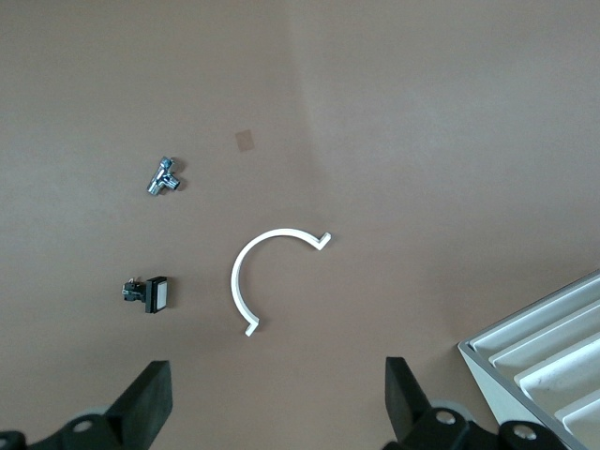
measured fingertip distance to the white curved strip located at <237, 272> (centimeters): 40
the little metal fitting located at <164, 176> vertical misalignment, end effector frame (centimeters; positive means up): 11
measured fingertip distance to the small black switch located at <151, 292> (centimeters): 43
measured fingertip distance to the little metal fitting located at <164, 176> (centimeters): 44
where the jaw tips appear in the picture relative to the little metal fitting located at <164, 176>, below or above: below
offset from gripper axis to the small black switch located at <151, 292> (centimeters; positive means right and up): (-21, -6)
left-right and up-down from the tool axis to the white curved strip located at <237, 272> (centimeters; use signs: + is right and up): (-9, -4)
